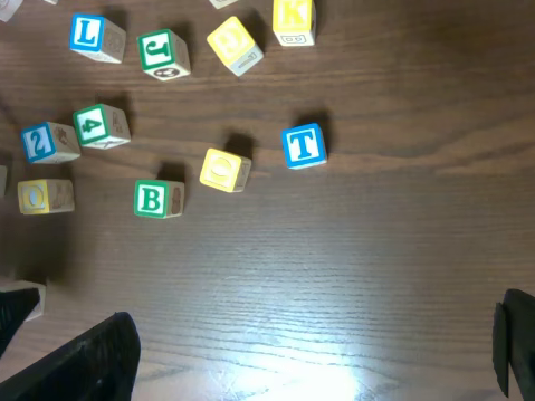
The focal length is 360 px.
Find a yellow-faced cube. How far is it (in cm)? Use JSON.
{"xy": [226, 166], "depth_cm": 29.4}
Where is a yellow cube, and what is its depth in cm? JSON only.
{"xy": [45, 193], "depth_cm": 31.8}
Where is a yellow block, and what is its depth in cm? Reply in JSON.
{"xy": [231, 41], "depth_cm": 28.8}
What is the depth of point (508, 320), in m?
0.09
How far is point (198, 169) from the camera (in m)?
0.33
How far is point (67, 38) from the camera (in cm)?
34.1
